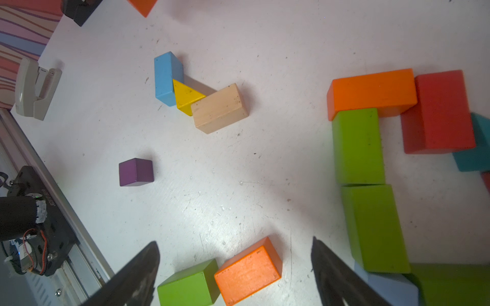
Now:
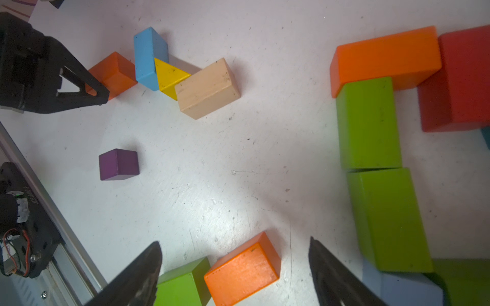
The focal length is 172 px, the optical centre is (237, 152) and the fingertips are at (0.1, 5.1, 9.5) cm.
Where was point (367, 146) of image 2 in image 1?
[357, 165]
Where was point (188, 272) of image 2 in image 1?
[200, 271]
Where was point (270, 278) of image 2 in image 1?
[273, 277]
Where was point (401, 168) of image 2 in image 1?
[384, 184]
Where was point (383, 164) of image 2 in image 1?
[370, 181]
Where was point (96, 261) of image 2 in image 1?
[109, 261]
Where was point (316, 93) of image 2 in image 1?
[315, 116]
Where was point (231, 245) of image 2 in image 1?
[238, 249]
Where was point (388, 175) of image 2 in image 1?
[374, 190]
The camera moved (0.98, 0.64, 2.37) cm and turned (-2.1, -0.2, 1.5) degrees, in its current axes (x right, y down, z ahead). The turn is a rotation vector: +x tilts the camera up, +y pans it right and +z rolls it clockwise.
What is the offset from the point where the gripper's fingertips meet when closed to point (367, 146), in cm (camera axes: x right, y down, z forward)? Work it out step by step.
Match in image 1: (357, 165)
Lens distortion: small, but non-square pixels can throw off triangulation
Depth by eye: about 12.5 cm
Right of the camera = (x - centre x) * depth / focal length = (367 - 237) * 12.5 / 172 = 9.4 cm
Down from the camera = (y - centre y) * depth / focal length = (146 - 152) * 12.5 / 172 = -0.4 cm
Offset = (right, down, depth) - fingertips = (9.4, -0.4, 12.5) - (0.1, 5.1, 9.5) = (9.3, -5.5, 3.0) cm
Between the fingers? no
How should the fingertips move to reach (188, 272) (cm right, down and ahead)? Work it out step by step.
Match in image 1: (200, 271)
Lens distortion: small
With the camera's turn undone = (200, 271) rotated by (2.1, 0.2, -1.5) degrees = (204, 263)
Shift in x = 204 - 188 = 16 px
Pixels from centre = 204 - 237 = -33 px
Depth = (focal length * move right - pixels from centre * move ahead) / shift = (172 * 0.98 - (-33) * 2.37) / 16 = (168.56 - (-78.21)) / 16 = 246.77 / 16 = 15.4 cm
Right of the camera: about -4.3 cm
Down from the camera: about 10.0 cm
Offset = (right, down, depth) - fingertips = (-4.3, 10.0, 15.4) - (0.1, 5.1, 9.5) = (-4.4, 4.9, 5.9) cm
Between the fingers? no
